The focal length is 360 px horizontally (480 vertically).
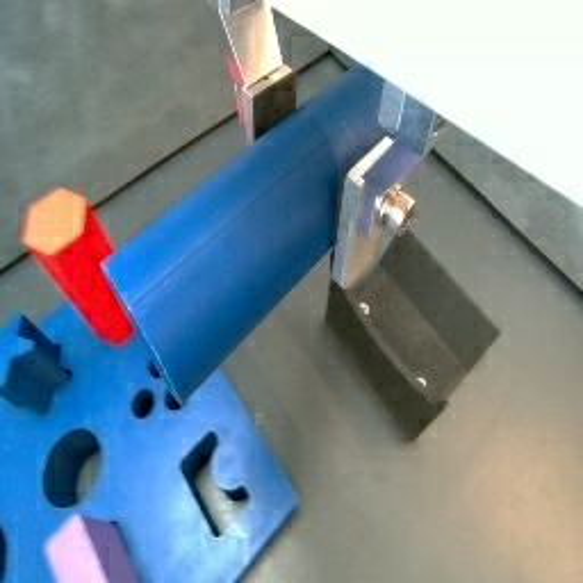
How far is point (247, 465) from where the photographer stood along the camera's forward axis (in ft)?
0.865

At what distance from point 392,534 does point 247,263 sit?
0.255 m

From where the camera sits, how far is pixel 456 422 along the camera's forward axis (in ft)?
1.064

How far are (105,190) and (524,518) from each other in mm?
489

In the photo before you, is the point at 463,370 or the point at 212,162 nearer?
the point at 463,370

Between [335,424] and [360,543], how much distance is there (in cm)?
7.4

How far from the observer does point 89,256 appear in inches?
9.31

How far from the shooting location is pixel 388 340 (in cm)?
34.8

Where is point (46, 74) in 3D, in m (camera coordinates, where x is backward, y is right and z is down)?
(-0.376, -0.254, -0.176)

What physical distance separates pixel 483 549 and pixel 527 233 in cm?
25.7

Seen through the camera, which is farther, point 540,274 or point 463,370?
point 540,274

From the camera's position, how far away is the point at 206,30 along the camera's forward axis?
44.3cm

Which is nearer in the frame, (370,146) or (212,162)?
(370,146)

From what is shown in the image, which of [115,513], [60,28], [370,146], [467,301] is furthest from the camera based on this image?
[60,28]

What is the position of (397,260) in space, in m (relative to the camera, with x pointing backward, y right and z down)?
(-0.370, 0.117, -0.026)

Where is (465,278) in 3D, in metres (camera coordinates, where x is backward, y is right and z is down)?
(-0.383, 0.196, -0.012)

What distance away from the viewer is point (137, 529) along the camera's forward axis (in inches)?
9.75

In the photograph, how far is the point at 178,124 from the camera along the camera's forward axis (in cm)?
44.5

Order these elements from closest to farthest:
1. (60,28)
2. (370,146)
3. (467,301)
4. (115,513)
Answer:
(370,146)
(115,513)
(467,301)
(60,28)

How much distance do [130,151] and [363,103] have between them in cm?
35.9

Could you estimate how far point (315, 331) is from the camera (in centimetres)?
36.0

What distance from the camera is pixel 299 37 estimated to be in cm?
50.0

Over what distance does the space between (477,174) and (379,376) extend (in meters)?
0.239
